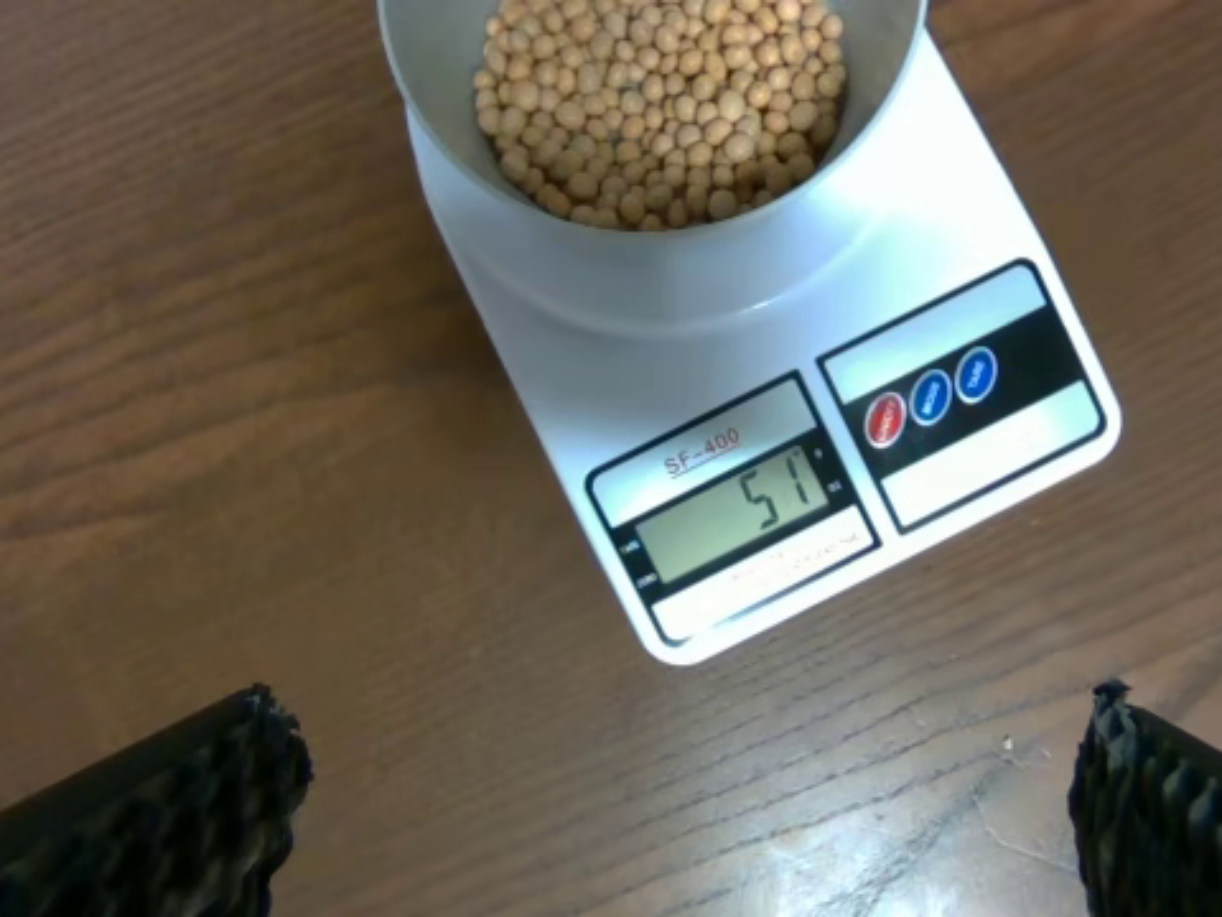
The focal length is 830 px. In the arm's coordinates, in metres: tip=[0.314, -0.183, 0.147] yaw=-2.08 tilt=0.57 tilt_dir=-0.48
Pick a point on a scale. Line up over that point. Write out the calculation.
Scale: pixel (561, 383)
Where the gripper would land: (701, 635)
Gap right in the picture ≈ -0.039 m
Gap up in the picture ≈ 0.070 m
Picture right, in the arm's axes = (cos(yaw), sin(yaw)) = (cos(-2.08), sin(-2.08)) = (-0.487, -0.873)
Picture up, in the arm's axes = (-sin(yaw), cos(yaw)) = (0.873, -0.487)
Move = gap right × picture right + gap up × picture up = -0.039 × (-0.487, -0.873) + 0.070 × (0.873, -0.487) = (0.080, 0.000) m
Goal = tip + move = (0.314, -0.183) + (0.080, 0.000) = (0.394, -0.183) m
Distance to move = √(0.080² + 0.000²) = 0.080 m
Lined up already (within 0.02 m)? 0.080 ≥ 0.02, so no
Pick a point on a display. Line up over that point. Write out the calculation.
Display: pixel (734, 497)
Where the gripper would land: (701, 635)
Gap right in the picture ≈ 0.009 m
Gap up in the picture ≈ 0.038 m
Picture right, in the arm's axes = (cos(yaw), sin(yaw)) = (cos(-2.08), sin(-2.08)) = (-0.487, -0.873)
Picture up, in the arm's axes = (-sin(yaw), cos(yaw)) = (0.873, -0.487)
Move = gap right × picture right + gap up × picture up = 0.009 × (-0.487, -0.873) + 0.038 × (0.873, -0.487) = (0.029, -0.026) m
Goal = tip + move = (0.314, -0.183) + (0.029, -0.026) = (0.343, -0.209) m
Distance to move = √(0.029² + (-0.026)²) = 0.039 m
Lined up already (within 0.02 m)? 0.039 ≥ 0.02, so no
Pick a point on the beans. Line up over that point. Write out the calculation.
Beans: pixel (665, 103)
Where the gripper would land: (701, 635)
Gap right in the picture ≈ -0.009 m
Gap up in the picture ≈ 0.137 m
Picture right, in the arm's axes = (cos(yaw), sin(yaw)) = (cos(-2.08), sin(-2.08)) = (-0.487, -0.873)
Picture up, in the arm's axes = (-sin(yaw), cos(yaw)) = (0.873, -0.487)
Move = gap right × picture right + gap up × picture up = -0.009 × (-0.487, -0.873) + 0.137 × (0.873, -0.487) = (0.124, -0.059) m
Goal = tip + move = (0.314, -0.183) + (0.124, -0.059) = (0.438, -0.242) m
Distance to move = √(0.124² + (-0.059)²) = 0.137 m
Lined up already (within 0.02 m)? 0.137 ≥ 0.02, so no
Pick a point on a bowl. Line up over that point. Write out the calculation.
Bowl: pixel (894, 75)
Where the gripper would land: (701, 635)
Gap right in the picture ≈ 0.043 m
Gap up in the picture ≈ 0.127 m
Picture right, in the arm's axes = (cos(yaw), sin(yaw)) = (cos(-2.08), sin(-2.08)) = (-0.487, -0.873)
Picture up, in the arm's axes = (-sin(yaw), cos(yaw)) = (0.873, -0.487)
Move = gap right × picture right + gap up × picture up = 0.043 × (-0.487, -0.873) + 0.127 × (0.873, -0.487) = (0.090, -0.099) m
Goal = tip + move = (0.314, -0.183) + (0.090, -0.099) = (0.404, -0.282) m
Distance to move = √(0.090² + (-0.099)²) = 0.134 m
Lined up already (within 0.02 m)? 0.134 ≥ 0.02, so no
